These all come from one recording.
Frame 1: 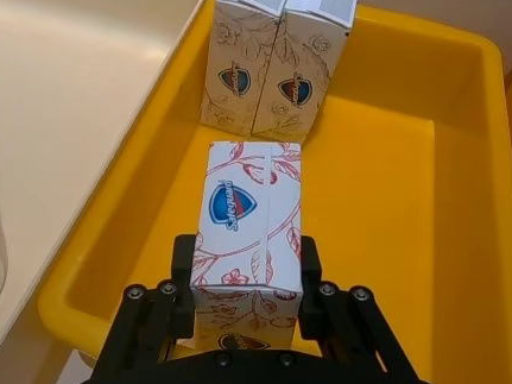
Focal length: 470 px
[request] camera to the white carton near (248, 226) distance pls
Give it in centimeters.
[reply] 15.5 centimetres
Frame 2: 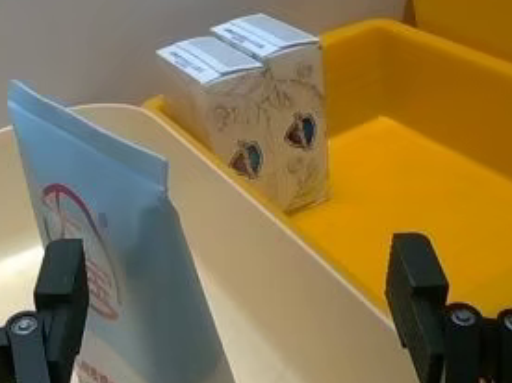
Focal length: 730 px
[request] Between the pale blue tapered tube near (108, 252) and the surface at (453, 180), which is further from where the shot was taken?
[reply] The surface at (453, 180)
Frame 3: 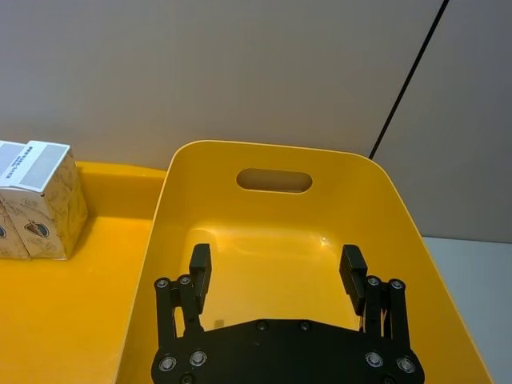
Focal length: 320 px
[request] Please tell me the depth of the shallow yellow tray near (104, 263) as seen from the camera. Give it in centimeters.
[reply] 31.9 centimetres
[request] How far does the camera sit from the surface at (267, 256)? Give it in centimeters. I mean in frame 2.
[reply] 30.6 centimetres
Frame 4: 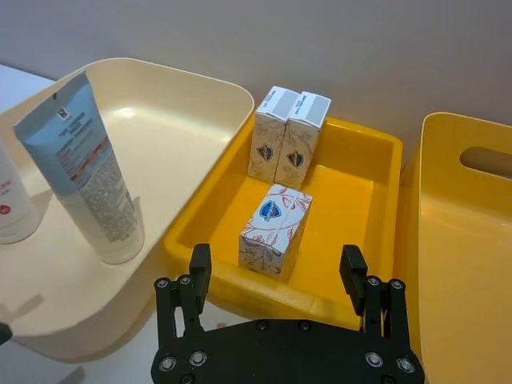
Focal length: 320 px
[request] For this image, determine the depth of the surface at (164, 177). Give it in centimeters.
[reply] 40.1 centimetres
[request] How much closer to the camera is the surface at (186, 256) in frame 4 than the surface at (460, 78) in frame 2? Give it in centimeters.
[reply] 17.9 centimetres
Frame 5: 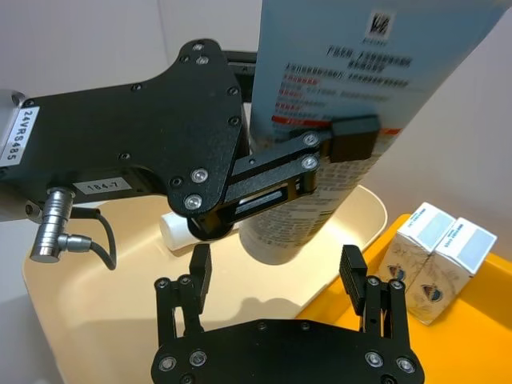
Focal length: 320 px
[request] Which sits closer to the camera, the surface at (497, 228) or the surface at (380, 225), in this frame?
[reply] The surface at (497, 228)
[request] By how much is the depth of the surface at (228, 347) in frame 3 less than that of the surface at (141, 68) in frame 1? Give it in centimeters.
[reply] 22.7 centimetres
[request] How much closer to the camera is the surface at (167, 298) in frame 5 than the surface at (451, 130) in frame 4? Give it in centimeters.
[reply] 21.6 centimetres
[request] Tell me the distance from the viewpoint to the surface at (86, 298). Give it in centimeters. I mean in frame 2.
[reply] 17.5 centimetres
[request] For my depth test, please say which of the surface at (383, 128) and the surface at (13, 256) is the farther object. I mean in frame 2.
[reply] The surface at (383, 128)
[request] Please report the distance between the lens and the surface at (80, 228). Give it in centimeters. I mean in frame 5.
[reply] 36.5 centimetres
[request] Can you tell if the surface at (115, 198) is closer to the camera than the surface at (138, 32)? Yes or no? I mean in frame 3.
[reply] No
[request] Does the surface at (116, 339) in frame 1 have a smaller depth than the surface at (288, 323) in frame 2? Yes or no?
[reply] Yes
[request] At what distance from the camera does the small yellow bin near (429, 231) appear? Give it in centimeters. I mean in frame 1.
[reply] 29.0 centimetres
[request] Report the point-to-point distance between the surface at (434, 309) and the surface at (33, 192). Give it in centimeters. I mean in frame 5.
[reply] 34.6 centimetres
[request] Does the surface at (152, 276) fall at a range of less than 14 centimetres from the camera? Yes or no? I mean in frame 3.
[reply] No
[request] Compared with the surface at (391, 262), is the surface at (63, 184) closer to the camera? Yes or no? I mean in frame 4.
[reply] Yes
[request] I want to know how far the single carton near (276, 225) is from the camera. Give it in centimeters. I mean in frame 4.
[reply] 23.0 centimetres
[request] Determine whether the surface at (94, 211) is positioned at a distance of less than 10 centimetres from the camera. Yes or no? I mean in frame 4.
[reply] No
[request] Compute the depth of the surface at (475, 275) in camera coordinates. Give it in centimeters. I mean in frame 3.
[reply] 38.0 centimetres
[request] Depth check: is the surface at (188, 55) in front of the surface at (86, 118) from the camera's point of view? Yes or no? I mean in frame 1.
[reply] Yes
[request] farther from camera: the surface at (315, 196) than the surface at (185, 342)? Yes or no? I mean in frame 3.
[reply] Yes
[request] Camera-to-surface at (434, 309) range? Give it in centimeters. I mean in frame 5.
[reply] 31.1 centimetres
